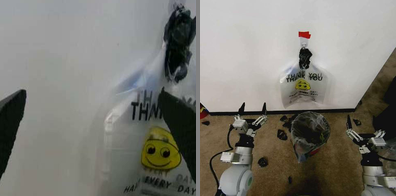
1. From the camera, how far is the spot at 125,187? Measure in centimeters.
Roughly 39.8cm.
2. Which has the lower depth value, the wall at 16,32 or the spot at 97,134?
The wall at 16,32 is nearer.
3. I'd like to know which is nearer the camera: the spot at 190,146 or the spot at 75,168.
The spot at 190,146 is nearer the lens.
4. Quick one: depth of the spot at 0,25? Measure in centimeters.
Close to 33.5cm.
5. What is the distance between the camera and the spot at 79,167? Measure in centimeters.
It's 42.8cm away.
